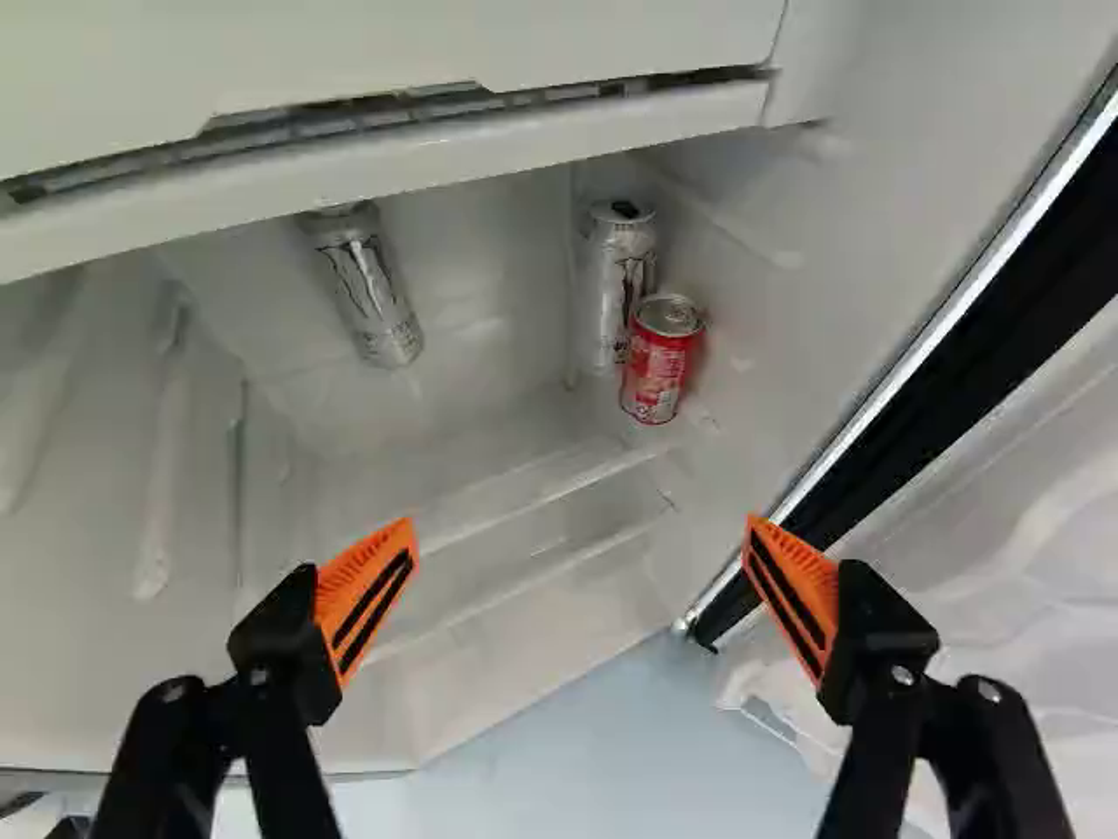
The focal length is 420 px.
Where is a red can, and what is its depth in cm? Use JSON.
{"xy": [661, 357], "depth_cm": 31.5}
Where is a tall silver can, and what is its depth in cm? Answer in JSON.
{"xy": [617, 282], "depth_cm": 33.0}
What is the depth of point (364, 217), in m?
0.320
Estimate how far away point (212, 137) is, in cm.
11.8
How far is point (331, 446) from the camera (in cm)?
51.8
